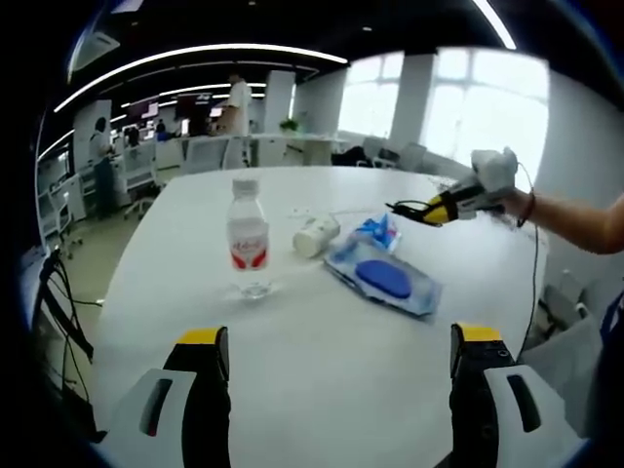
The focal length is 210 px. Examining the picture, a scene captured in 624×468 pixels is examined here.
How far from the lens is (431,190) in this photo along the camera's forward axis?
1086mm

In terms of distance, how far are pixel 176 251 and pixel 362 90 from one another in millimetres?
4378

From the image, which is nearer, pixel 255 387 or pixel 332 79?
pixel 255 387

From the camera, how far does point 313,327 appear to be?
0.265 m

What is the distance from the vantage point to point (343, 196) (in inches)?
28.90

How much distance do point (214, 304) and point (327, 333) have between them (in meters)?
0.171

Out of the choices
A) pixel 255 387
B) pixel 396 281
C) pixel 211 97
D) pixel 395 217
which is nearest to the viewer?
pixel 255 387

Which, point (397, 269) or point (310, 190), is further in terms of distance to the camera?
point (310, 190)

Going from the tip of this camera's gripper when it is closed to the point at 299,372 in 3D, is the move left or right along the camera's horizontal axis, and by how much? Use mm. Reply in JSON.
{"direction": "left", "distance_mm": 35}

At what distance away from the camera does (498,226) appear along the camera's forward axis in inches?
31.46

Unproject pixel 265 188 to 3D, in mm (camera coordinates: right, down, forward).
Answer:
(-239, -186, 706)

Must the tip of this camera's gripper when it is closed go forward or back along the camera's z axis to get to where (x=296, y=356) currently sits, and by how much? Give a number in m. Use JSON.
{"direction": "forward", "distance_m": 0.098}

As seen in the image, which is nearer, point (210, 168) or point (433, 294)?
point (433, 294)

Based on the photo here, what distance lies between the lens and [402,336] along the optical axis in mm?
264

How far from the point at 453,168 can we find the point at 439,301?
99.84 inches

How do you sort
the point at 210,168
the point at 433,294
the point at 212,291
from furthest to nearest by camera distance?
the point at 210,168 > the point at 433,294 > the point at 212,291

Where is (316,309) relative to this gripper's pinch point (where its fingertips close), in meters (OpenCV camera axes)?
(-0.020, 0.052, 0.169)

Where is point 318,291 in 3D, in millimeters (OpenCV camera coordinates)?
(-22, 82, 327)

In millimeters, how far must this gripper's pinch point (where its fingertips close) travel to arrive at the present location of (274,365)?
143

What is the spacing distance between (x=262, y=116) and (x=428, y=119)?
4.616 meters

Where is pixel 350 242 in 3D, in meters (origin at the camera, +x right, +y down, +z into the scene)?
(0.038, 0.004, 0.421)

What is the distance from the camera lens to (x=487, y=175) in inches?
9.38

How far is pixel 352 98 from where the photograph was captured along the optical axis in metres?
3.657

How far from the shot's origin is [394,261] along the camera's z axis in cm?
40.1

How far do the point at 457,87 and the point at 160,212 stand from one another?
3.180 m

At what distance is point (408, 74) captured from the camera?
2347 millimetres

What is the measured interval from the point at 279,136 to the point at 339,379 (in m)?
3.277
